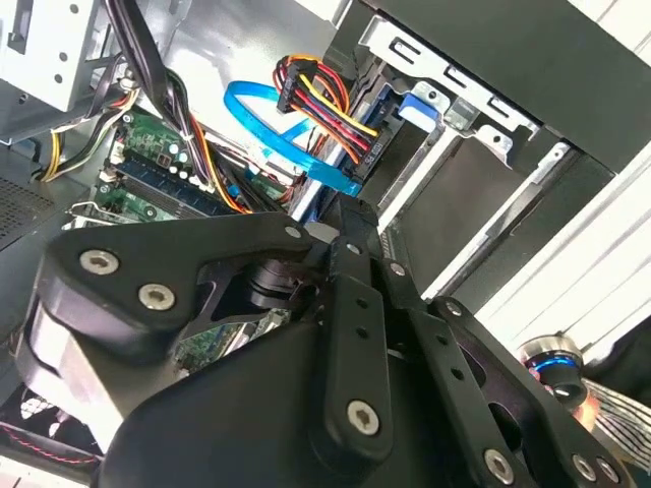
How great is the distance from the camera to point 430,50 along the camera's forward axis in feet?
0.501

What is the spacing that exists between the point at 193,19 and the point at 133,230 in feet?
0.920

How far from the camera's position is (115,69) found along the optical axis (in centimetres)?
26.7

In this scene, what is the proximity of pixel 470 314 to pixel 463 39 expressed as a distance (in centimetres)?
10.0

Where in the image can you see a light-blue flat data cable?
(276,133)

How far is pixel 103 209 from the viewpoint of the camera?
1.163 feet

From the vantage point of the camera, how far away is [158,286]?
7.3 cm

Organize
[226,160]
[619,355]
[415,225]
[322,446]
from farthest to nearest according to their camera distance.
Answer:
[619,355] → [415,225] → [226,160] → [322,446]

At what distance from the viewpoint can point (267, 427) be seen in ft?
0.206

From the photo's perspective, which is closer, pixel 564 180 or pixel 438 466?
pixel 438 466

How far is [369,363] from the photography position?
7.5 cm

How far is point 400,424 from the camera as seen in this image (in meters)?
0.076

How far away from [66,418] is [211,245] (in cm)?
34.2

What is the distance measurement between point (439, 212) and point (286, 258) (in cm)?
20.6

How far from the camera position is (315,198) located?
8.26 inches

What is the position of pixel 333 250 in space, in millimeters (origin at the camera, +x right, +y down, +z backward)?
(3, 3, -122)

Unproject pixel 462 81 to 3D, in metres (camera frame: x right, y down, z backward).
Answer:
(0.055, -0.063, -0.158)

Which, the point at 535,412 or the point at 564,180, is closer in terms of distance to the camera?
the point at 535,412
